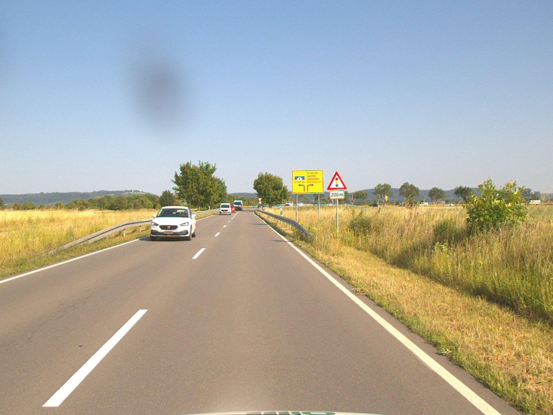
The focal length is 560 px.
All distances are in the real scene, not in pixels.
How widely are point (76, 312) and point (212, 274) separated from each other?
184 inches

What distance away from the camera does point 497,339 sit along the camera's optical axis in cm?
649

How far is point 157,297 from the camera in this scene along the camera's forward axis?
9.44 m

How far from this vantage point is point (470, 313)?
27.5ft

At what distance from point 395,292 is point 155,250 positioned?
1080 centimetres

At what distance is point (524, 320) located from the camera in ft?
26.4

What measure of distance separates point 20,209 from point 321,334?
31761mm

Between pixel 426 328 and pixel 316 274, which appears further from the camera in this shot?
pixel 316 274

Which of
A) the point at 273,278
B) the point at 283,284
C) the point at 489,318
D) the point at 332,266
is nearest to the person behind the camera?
the point at 489,318

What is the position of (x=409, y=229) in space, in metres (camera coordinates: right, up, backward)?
(4.38, -0.69, -18.55)

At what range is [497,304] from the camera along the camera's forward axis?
29.3 feet

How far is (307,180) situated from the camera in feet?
144

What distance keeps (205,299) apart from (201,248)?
35.2 ft

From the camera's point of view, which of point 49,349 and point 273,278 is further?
point 273,278

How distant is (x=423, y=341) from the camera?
6.46 metres

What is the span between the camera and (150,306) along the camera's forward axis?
27.8 feet

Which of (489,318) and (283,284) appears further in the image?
(283,284)

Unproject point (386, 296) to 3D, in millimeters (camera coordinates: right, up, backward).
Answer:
(1822, -1415, -9347)

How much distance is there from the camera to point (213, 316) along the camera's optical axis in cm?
775

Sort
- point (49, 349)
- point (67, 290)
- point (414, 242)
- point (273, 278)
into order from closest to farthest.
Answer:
1. point (49, 349)
2. point (67, 290)
3. point (273, 278)
4. point (414, 242)

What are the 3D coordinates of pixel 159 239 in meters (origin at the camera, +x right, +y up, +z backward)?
(-5.35, -1.40, -25.35)

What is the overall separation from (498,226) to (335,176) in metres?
10.1

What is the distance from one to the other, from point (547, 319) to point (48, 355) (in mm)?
6641
